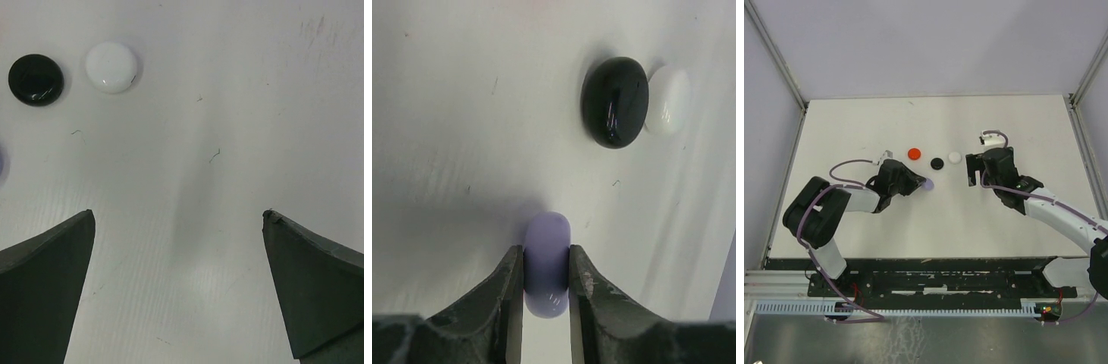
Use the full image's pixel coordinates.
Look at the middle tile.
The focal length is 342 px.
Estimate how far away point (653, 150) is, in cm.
26.6
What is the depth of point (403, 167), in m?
0.115
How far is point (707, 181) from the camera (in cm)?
40.6
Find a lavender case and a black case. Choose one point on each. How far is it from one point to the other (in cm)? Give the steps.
Lavender case: pixel (546, 229), depth ≈ 14.6 cm
Black case: pixel (616, 102), depth ≈ 17.4 cm
Gap across the image ≈ 7.2 cm
Depth gap = 17.4 − 14.6 = 2.8 cm
Total distance = √(gap across the image² + depth gap²) = √(7.2² + 2.8²) = 7.7 cm
